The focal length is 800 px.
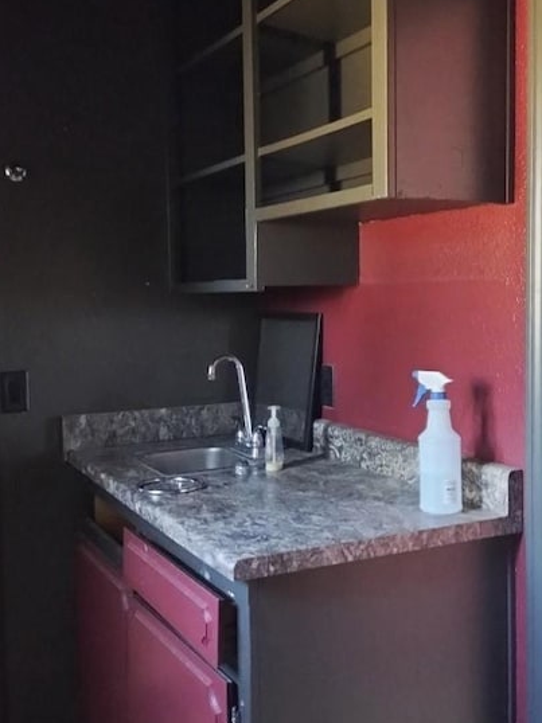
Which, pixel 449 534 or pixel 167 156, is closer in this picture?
pixel 449 534

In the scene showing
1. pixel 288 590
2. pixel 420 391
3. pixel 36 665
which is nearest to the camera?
pixel 288 590

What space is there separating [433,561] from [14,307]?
4.42 feet

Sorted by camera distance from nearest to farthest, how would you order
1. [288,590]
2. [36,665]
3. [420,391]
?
[288,590], [420,391], [36,665]

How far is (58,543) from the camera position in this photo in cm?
234

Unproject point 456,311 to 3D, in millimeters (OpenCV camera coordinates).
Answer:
(412, -112, 1768)

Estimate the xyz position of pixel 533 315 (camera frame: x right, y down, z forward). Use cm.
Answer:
(50, -9, 153)

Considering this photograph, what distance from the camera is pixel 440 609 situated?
5.19 ft

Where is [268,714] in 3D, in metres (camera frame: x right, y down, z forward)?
(0.00, 0.61, 1.41)

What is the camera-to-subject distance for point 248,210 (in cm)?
201

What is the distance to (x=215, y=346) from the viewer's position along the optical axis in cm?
254

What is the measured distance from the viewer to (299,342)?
2.37 metres

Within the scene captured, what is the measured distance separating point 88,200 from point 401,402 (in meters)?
1.08

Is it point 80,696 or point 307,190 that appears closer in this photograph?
point 307,190

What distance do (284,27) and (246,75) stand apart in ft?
0.47

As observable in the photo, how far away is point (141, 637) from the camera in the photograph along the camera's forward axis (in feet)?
5.87

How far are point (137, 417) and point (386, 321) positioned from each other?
0.84m

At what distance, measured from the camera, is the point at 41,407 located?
2.30 meters

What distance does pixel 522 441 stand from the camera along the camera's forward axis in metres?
1.60

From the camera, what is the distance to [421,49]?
1.49 m

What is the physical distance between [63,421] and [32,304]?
1.13 feet

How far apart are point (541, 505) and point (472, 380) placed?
1.03 ft

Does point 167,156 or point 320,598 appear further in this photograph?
point 167,156
